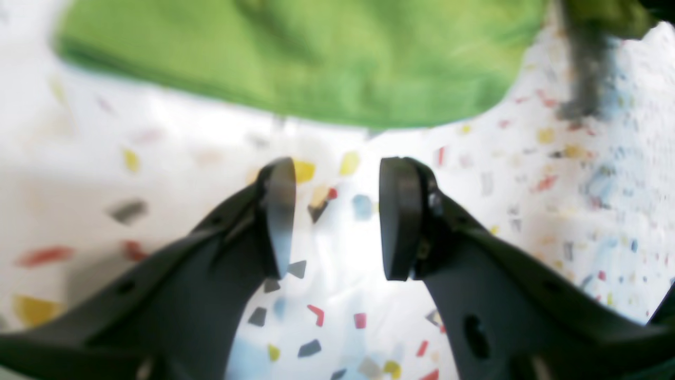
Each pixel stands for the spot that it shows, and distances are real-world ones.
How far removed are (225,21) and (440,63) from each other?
104 millimetres

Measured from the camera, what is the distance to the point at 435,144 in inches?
6.35

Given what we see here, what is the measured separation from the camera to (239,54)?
110 mm

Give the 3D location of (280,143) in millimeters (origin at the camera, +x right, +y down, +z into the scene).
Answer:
(-26, -21, 120)

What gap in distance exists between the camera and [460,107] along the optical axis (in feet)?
0.533

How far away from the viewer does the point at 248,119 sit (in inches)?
4.48

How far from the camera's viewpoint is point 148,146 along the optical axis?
9.6cm

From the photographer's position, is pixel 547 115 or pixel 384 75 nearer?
pixel 384 75

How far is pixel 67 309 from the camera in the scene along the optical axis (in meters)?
0.087

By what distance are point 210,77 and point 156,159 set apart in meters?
0.036

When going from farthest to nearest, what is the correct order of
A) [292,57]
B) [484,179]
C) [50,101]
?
[484,179], [292,57], [50,101]

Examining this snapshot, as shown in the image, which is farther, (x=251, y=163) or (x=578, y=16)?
(x=578, y=16)

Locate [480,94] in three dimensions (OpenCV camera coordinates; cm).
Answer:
(8.0, -5.7, 16.7)

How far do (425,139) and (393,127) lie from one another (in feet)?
0.076

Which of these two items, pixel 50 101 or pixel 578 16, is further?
pixel 578 16

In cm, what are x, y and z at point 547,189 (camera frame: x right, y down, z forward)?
(15.0, -0.3, 21.0)

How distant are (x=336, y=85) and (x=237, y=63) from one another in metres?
0.041

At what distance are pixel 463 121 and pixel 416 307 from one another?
11.0 centimetres

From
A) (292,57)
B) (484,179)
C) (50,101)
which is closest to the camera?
(50,101)

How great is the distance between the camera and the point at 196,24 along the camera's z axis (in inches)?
4.06

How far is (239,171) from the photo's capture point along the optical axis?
0.112 meters

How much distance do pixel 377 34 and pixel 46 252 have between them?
149mm

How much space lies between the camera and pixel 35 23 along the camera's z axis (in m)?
0.084
